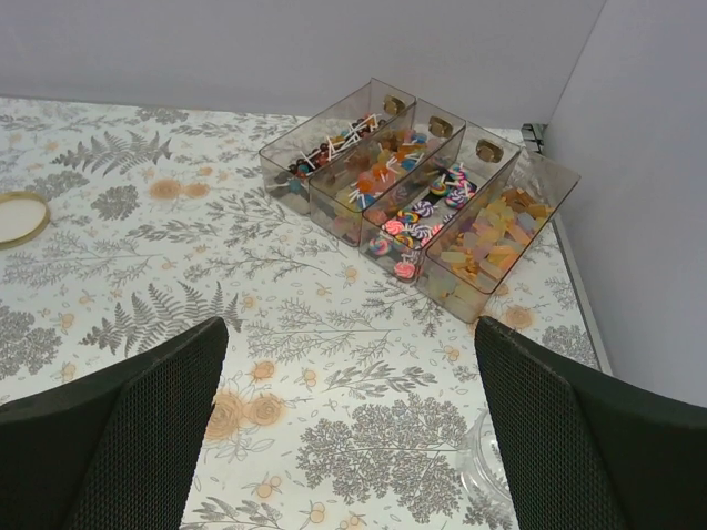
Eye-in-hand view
From where the picture was taken, the spot at pixel (103, 116) is about 64.8 cm away.
From where the picture was taken, the spot at pixel (587, 74) is about 59.1 cm away.
From where the picture was taken, the spot at pixel (566, 398) is about 8.5 cm away.
From where the picture was taken, the spot at pixel (88, 126) is about 63.2 cm away.
From where the picture was taken, the spot at pixel (462, 396) is about 41.4 cm away.
From where the picture was taken, the spot at pixel (431, 450) is about 38.1 cm away.
